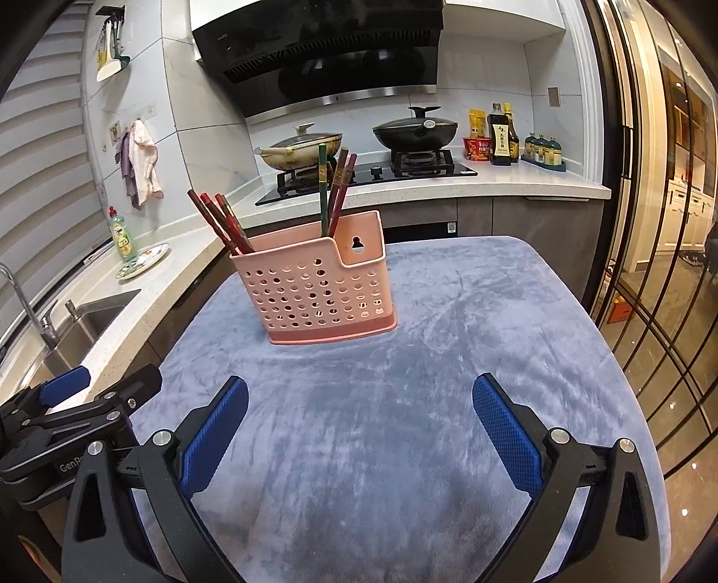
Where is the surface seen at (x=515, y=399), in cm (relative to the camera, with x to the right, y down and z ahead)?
(15.9, 10.1, 24.1)

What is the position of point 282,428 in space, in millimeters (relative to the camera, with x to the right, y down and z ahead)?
(-86, 137, 271)

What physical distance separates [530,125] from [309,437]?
159.1cm

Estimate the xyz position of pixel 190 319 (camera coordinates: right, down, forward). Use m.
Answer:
(-0.395, 0.043, 0.556)

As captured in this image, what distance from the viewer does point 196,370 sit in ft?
1.197

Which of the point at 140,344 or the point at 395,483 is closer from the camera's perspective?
the point at 395,483

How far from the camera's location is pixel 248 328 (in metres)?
0.429

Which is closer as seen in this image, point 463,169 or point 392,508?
point 392,508

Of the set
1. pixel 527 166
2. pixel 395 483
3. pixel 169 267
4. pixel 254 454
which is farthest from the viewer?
pixel 527 166

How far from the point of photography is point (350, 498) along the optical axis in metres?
0.199

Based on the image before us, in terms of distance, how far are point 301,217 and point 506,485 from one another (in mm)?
806

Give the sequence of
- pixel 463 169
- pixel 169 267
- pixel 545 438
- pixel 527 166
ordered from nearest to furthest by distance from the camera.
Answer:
1. pixel 545 438
2. pixel 169 267
3. pixel 463 169
4. pixel 527 166

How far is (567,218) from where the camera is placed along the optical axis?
74.8 cm

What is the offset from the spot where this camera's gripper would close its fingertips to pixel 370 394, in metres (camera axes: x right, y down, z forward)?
(0.009, 0.065, 0.160)

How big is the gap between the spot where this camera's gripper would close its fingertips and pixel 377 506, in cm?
15.1

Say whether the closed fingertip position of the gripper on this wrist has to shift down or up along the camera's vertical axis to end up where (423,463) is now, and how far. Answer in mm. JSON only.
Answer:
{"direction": "down", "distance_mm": 108}

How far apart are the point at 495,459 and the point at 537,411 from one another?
68mm

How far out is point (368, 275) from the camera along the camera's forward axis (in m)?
0.320

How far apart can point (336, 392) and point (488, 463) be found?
0.180 metres

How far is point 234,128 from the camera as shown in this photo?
975 millimetres

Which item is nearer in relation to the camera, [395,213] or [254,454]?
[254,454]

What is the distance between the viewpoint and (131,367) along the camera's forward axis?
358 mm

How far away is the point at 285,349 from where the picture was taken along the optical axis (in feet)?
1.229

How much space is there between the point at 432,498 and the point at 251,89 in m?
1.391

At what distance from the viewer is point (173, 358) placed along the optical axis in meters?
0.395

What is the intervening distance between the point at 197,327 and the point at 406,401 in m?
0.408

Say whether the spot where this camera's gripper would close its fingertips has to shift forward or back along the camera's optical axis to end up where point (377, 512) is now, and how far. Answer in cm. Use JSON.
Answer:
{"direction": "forward", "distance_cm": 5.5}
